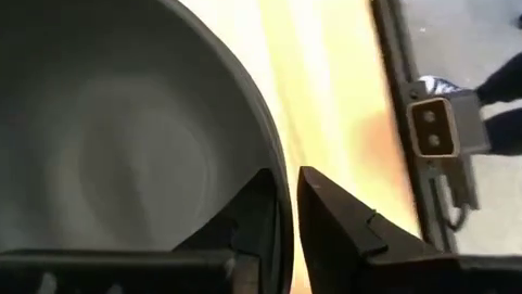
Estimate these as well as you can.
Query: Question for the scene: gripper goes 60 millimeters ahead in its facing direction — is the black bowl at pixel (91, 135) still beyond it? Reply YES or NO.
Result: NO
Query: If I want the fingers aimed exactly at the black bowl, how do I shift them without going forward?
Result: Aligning the claw with the black bowl in the gripper's own frame takes 77 millimeters to the left and 1 millimeter up.
